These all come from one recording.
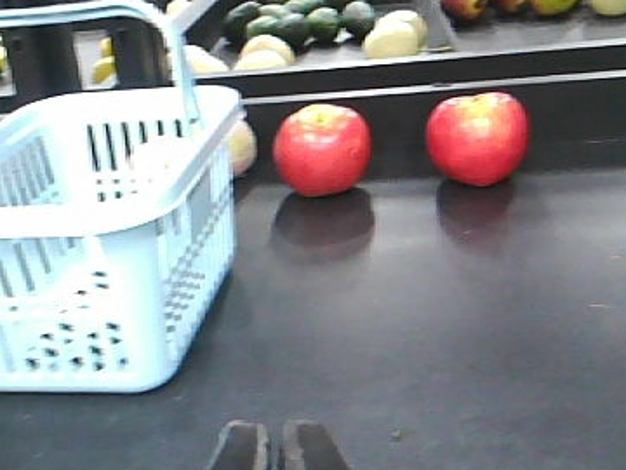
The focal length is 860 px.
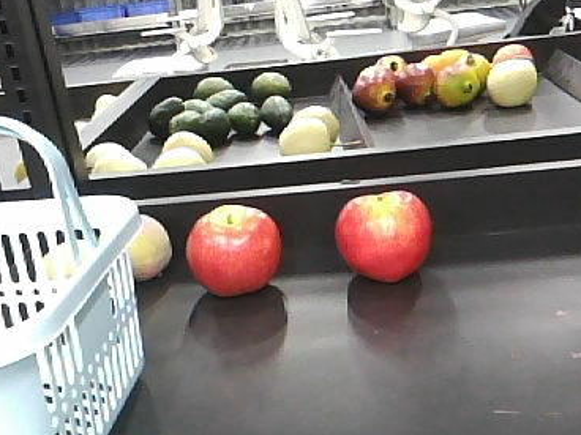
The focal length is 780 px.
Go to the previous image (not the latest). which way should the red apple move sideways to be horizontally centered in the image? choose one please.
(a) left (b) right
(a) left
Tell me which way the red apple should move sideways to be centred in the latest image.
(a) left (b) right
(a) left
